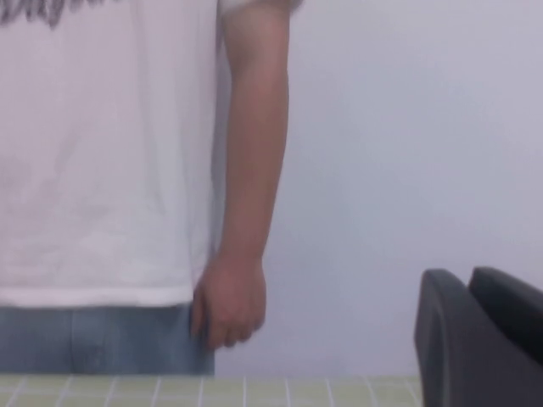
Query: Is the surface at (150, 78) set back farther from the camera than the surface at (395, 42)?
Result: Nope.
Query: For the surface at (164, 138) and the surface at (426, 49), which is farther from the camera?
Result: The surface at (426, 49).
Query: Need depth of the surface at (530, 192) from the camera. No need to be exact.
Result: 86 centimeters.
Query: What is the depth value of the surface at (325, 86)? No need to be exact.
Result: 82 centimeters.
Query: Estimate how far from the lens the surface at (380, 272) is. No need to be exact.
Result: 89 centimeters.
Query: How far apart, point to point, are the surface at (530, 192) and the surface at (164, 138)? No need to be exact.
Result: 61 centimeters.
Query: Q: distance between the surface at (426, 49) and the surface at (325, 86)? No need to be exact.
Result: 17 centimeters.
